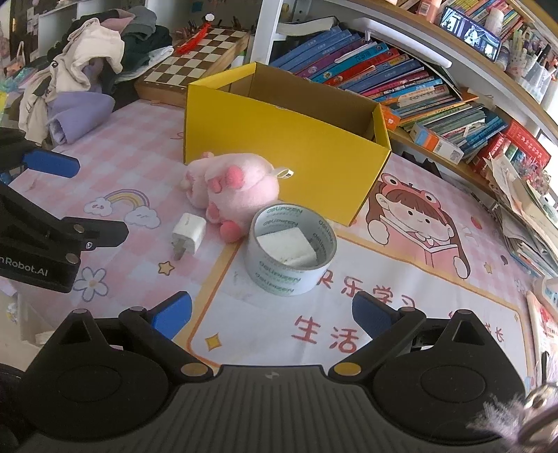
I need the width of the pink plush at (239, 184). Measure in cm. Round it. 8 centimeters
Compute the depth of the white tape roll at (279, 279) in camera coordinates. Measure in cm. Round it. 22 centimeters
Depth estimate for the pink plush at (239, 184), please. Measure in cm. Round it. 23 centimeters
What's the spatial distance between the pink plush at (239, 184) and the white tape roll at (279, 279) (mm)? 90 millimeters
